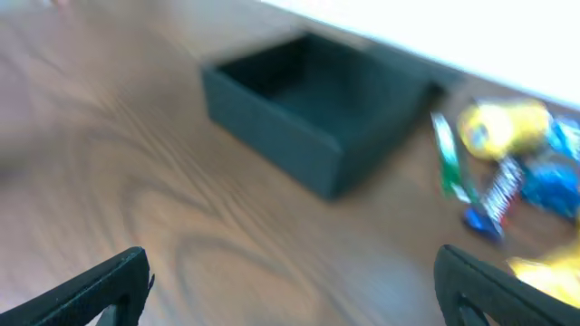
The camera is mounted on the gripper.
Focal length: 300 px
Operator: Where in the image do you see the box, and how far from the camera (in millimetres)?
Robot: (316, 100), 434 millimetres
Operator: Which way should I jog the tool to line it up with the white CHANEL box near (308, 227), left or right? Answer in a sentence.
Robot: I can't spot any white CHANEL box.
